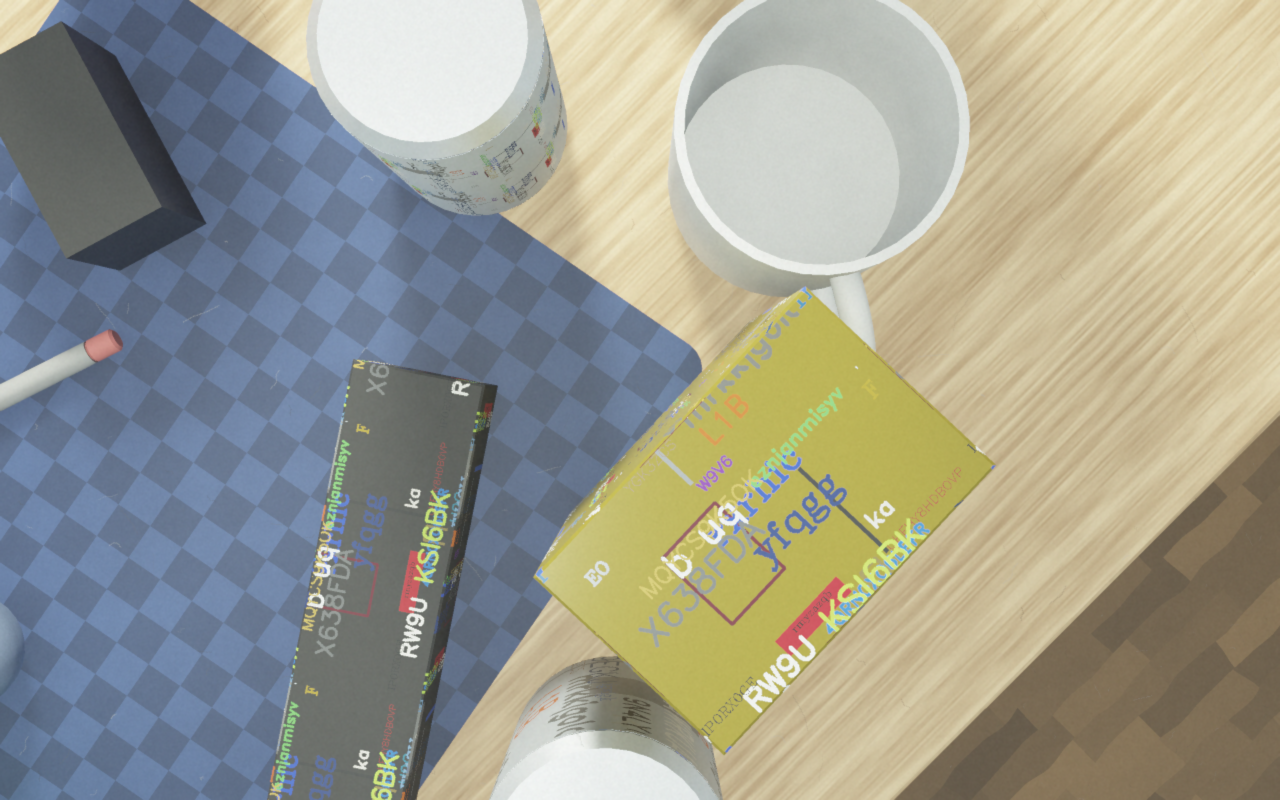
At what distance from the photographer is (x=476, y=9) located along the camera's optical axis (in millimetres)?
347

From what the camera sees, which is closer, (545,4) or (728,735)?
(728,735)

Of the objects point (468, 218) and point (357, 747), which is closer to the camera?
point (357, 747)

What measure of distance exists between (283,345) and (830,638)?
255 mm

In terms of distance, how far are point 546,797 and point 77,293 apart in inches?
10.30

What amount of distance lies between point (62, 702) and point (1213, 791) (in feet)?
3.673

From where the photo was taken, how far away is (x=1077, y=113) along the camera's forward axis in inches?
18.48

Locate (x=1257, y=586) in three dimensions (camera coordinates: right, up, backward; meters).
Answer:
(0.601, -0.182, -1.231)

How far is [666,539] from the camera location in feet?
1.003

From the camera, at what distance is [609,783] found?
361 millimetres

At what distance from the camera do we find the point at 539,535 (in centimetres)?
47.0

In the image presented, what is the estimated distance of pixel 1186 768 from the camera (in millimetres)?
1233

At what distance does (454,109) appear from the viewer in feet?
1.139

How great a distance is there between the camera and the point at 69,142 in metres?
0.425

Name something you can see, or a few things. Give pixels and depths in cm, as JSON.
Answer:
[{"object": "box", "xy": [759, 516], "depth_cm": 30.6}, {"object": "can", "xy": [445, 94], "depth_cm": 34.7}]

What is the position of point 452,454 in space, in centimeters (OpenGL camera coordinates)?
(-6.4, -1.9, -42.9)

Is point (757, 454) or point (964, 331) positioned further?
point (964, 331)

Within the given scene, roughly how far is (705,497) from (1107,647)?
104.8cm
